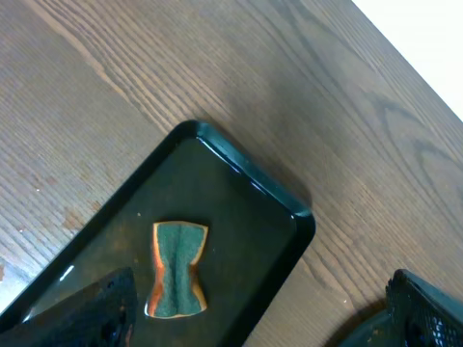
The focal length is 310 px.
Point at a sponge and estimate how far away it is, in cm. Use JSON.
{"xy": [176, 300], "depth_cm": 30.2}
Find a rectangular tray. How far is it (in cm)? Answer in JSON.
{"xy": [197, 183], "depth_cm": 35.4}
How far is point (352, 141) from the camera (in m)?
0.431
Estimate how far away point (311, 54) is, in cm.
43.6
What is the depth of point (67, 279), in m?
0.301
